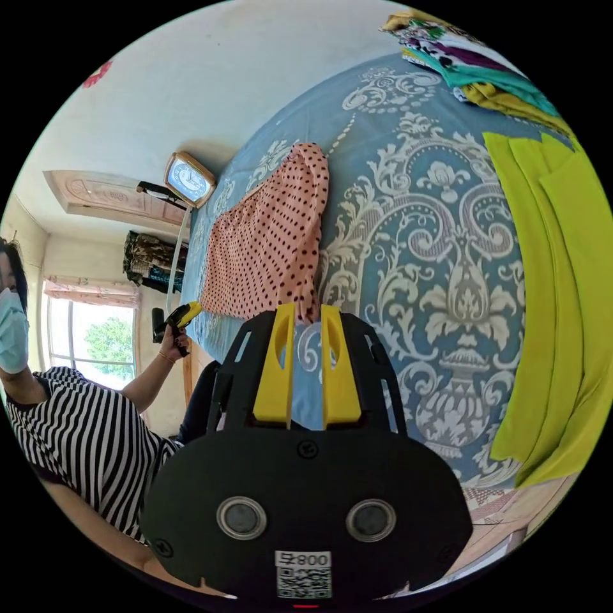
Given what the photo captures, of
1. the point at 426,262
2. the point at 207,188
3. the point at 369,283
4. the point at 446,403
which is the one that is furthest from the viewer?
the point at 207,188

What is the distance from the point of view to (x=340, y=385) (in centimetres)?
7.1

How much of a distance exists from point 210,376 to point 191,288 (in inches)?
27.58

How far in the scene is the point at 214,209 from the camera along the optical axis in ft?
3.019

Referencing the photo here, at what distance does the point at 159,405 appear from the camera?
2.951 meters

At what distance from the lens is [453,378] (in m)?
0.150

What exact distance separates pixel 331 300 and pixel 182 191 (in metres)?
1.704

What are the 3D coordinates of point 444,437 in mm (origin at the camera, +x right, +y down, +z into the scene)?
(158, 145, 140)

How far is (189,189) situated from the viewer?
3.529 feet

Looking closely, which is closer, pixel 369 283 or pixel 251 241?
pixel 369 283

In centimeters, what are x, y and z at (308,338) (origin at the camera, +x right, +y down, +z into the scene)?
(0.0, 4.4, 30.4)

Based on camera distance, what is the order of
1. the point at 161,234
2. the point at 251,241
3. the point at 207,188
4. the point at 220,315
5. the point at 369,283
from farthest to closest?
the point at 161,234
the point at 207,188
the point at 220,315
the point at 251,241
the point at 369,283

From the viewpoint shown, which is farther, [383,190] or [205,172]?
[205,172]

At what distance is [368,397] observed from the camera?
0.065 metres

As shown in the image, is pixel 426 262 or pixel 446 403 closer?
pixel 446 403

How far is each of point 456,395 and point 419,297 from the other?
0.400ft

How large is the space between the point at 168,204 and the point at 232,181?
1560 mm

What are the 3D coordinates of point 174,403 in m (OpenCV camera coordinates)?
(-3.218, 2.169, 3.239)

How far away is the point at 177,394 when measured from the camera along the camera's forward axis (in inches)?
130.34

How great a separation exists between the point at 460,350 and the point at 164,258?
3.293m

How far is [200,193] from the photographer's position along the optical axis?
110.6cm

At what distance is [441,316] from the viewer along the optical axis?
0.169 meters

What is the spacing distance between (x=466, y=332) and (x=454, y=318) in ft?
0.067
